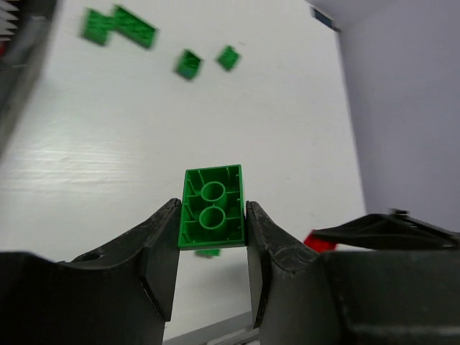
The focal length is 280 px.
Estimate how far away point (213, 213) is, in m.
0.141
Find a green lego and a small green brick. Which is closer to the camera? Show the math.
Green lego: at (213, 199), depth ≈ 15.5 cm
Small green brick: at (228, 57), depth ≈ 48.9 cm
Depths: 15.5 < 48.9
Answer: green lego
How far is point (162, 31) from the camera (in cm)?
43.4
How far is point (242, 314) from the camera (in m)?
0.438
